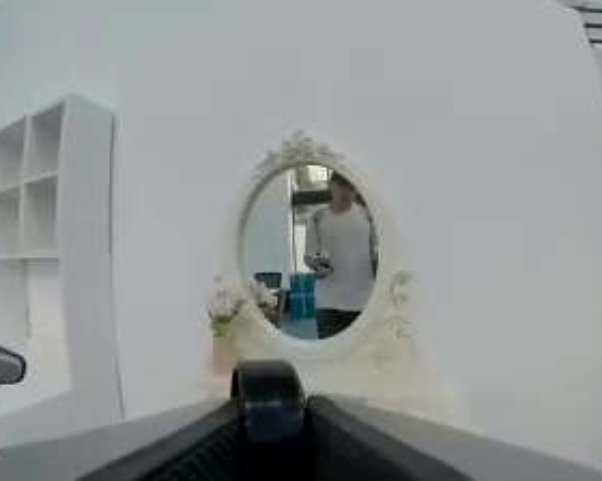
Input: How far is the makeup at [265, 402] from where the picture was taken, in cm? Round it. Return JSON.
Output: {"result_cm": 10}
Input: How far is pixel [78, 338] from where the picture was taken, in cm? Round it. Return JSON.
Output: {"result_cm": 104}
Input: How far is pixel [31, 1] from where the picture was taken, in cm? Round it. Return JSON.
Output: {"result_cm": 143}
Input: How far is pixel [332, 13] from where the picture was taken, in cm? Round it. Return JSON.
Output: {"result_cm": 100}
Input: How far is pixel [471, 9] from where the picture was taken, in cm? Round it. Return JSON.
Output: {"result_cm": 89}
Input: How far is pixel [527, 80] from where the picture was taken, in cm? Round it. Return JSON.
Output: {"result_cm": 85}
